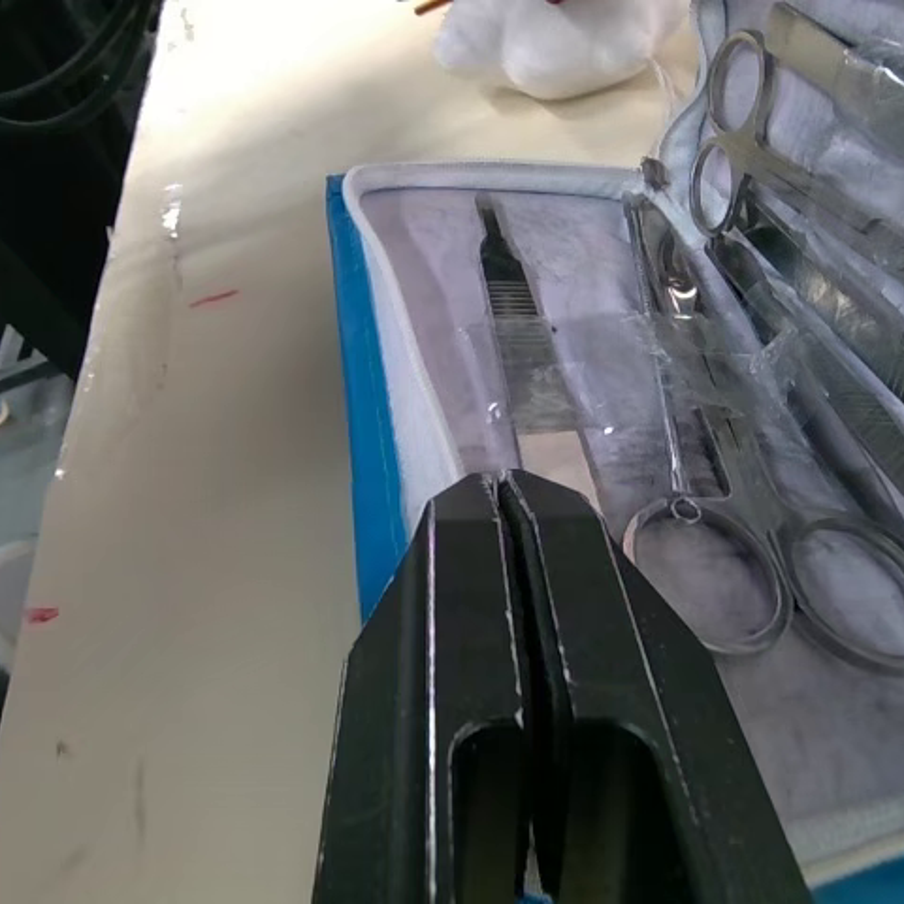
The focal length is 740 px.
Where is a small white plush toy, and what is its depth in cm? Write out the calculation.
Position in the image: (550, 51)
Endpoints: (435, 49), (656, 49)
Apparent size = 656 - 435 = 221 px
Physical size ≈ 8.2 cm
Distance from the camera = focal length × physical size / apparent size = 740 × 8.2 / 221 = 27.5 cm
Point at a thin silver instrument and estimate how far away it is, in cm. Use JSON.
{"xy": [878, 240], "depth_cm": 11.8}
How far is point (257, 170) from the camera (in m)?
0.303
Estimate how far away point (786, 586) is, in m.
0.104
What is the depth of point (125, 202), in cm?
31.9
